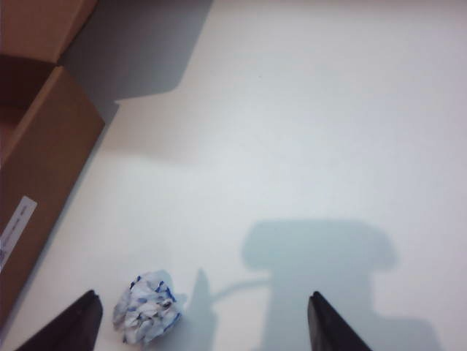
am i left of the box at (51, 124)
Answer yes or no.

no

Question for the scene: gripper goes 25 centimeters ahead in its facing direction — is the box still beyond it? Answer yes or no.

no

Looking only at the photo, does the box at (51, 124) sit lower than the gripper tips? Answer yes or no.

no

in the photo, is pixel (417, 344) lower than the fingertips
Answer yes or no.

yes

